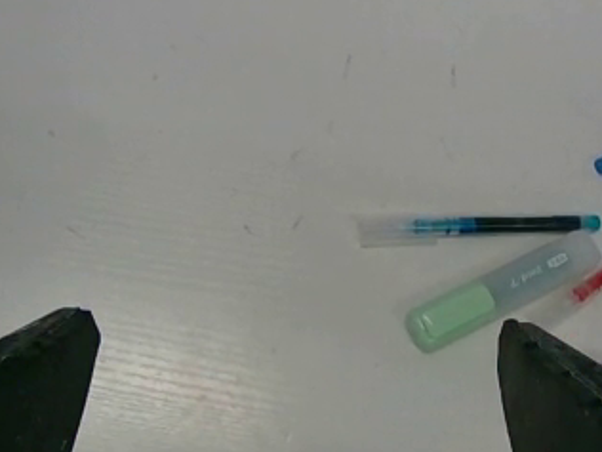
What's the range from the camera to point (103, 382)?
About 370 millimeters.
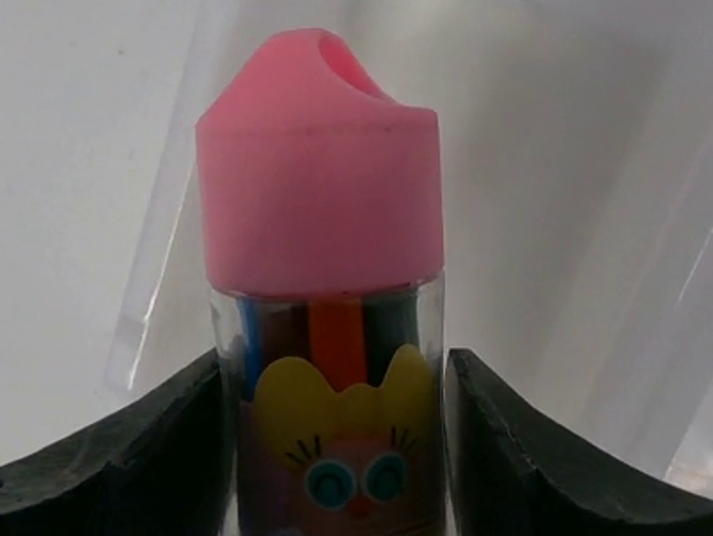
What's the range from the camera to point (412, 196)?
About 117 millimeters.
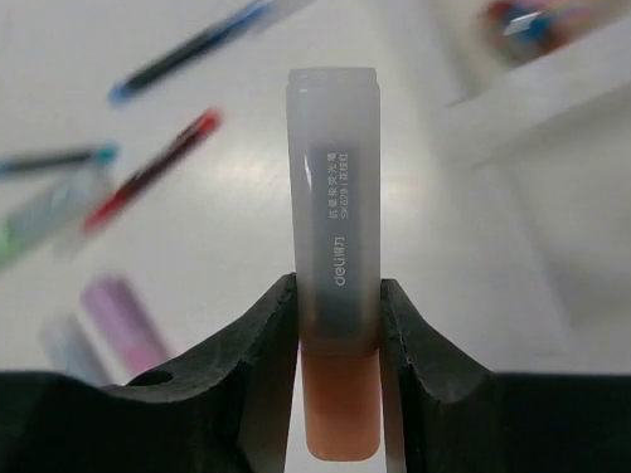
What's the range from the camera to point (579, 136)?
About 224 millimeters.
